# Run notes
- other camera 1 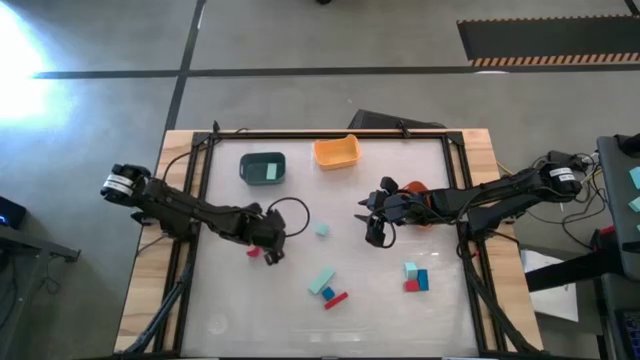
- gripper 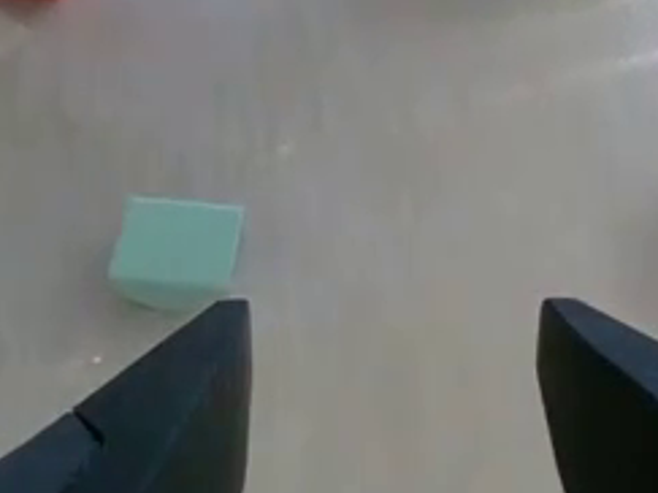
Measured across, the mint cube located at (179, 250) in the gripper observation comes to 1.4 in.
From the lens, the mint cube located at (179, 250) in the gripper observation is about 10.5 in away.
